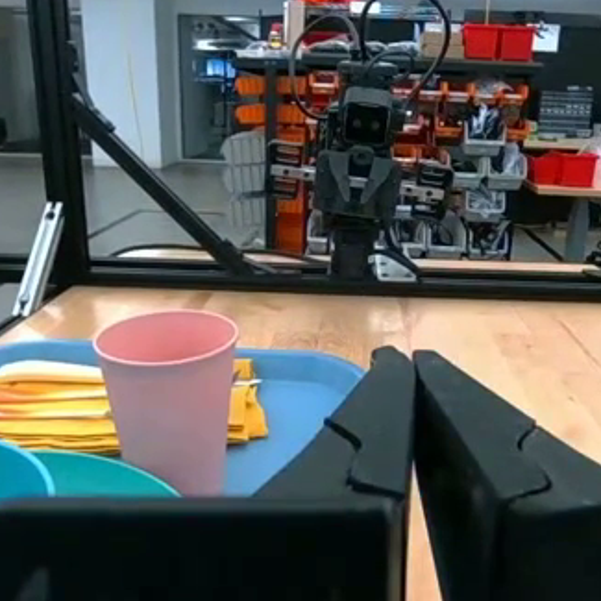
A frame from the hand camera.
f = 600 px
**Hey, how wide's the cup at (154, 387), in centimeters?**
6.8 centimeters

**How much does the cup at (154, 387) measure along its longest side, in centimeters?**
10.3 centimeters

